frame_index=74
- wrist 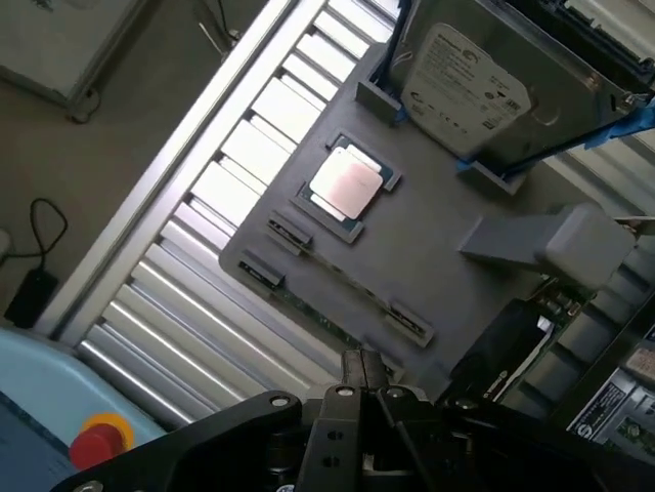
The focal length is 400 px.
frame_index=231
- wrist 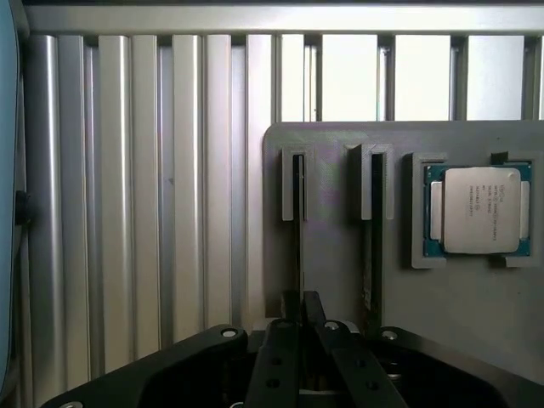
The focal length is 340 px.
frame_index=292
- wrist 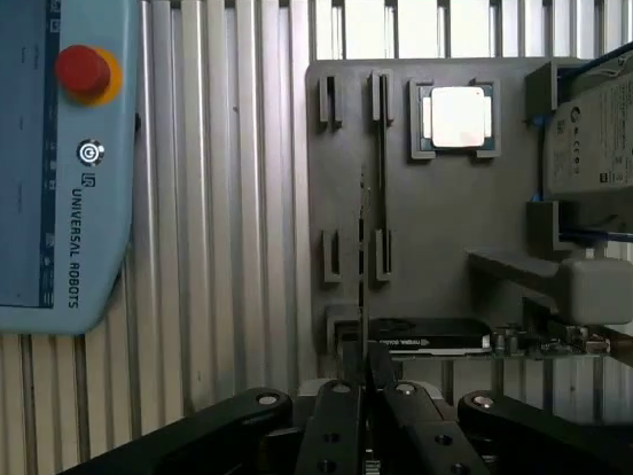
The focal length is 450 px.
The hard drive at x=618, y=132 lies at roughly ten inches from the camera.
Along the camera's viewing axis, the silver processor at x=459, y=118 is twelve inches out.
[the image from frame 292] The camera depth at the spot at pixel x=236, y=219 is thirteen inches.
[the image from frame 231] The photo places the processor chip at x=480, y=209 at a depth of six inches.
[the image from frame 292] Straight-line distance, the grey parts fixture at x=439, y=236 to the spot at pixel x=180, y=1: ten inches.
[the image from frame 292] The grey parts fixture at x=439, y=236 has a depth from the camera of thirteen inches.
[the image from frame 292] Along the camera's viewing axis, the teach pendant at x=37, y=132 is twelve inches out.
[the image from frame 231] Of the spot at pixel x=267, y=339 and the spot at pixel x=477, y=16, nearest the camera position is the spot at pixel x=267, y=339.
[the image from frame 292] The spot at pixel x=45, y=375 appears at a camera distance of thirteen inches.
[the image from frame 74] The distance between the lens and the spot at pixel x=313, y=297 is twelve inches.
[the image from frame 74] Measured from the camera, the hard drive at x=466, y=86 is eight inches away.
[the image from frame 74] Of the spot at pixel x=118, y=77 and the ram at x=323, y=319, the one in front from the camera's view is the ram at x=323, y=319.
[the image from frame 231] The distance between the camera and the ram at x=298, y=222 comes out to six inches.
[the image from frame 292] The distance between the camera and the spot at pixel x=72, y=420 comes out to fourteen inches.
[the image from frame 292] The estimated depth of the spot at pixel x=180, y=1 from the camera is thirteen inches.
